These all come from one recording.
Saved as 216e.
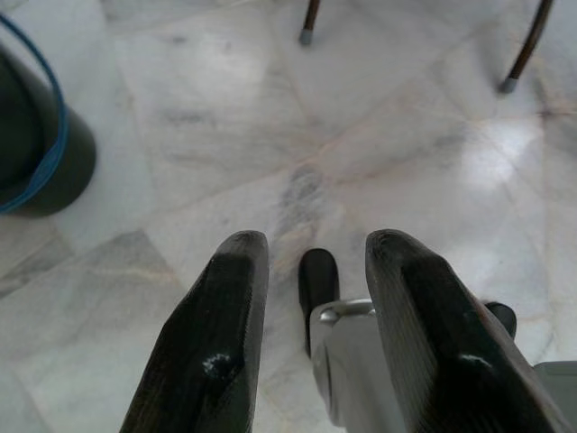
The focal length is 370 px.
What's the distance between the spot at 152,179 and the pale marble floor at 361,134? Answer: Just about 0.410 m.
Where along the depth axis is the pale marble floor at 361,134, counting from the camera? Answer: It's 0.708 m away.
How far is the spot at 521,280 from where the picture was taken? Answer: Roughly 0.665 m.
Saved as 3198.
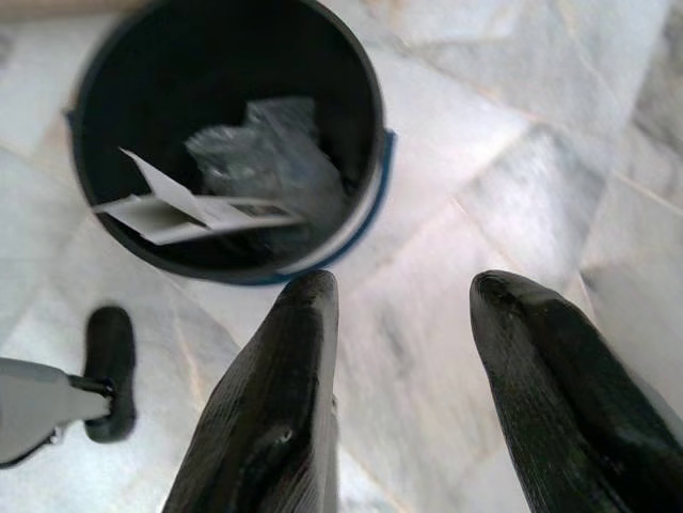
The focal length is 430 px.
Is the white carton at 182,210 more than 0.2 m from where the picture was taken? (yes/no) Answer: yes
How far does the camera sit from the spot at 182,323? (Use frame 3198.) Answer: It's about 0.652 m away.
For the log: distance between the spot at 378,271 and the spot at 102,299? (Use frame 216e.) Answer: Close to 0.696 m.
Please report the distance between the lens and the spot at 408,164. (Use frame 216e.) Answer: About 0.698 m.
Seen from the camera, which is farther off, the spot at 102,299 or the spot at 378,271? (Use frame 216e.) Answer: It's the spot at 102,299.
